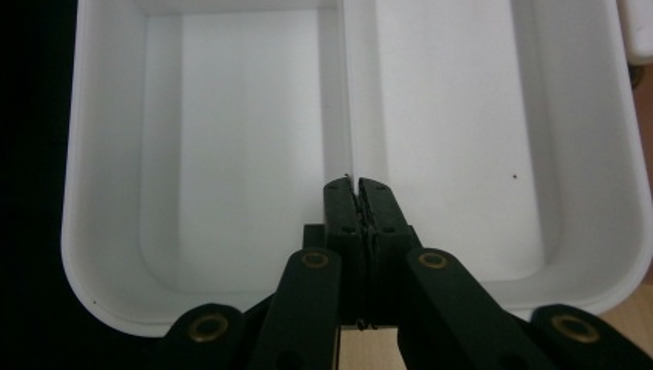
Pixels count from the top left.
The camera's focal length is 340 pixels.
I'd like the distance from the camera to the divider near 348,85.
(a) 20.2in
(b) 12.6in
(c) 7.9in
(c) 7.9in
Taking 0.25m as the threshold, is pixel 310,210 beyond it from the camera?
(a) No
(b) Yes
(a) No
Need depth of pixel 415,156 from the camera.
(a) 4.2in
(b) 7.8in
(b) 7.8in
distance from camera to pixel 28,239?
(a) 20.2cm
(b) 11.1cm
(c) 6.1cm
(a) 20.2cm
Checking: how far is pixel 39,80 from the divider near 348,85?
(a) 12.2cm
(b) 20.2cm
(b) 20.2cm
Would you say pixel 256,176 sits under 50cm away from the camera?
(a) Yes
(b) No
(a) Yes
